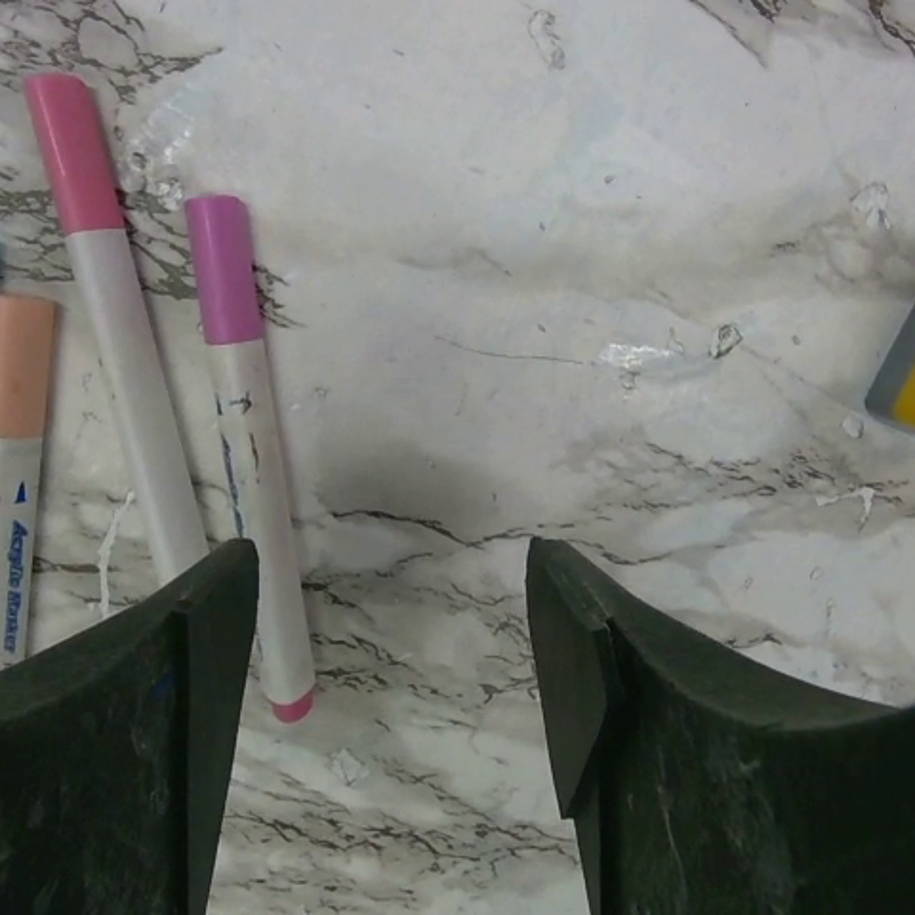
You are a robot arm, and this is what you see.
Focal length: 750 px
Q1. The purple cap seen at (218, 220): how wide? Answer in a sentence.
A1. From the image, the width of the purple cap seen at (218, 220) is estimated at 12mm.

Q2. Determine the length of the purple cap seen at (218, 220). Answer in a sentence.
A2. Physically, the purple cap seen at (218, 220) is about 30mm in length.

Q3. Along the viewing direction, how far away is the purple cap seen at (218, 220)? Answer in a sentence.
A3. The purple cap seen at (218, 220) lies at roughly 155mm from the camera.

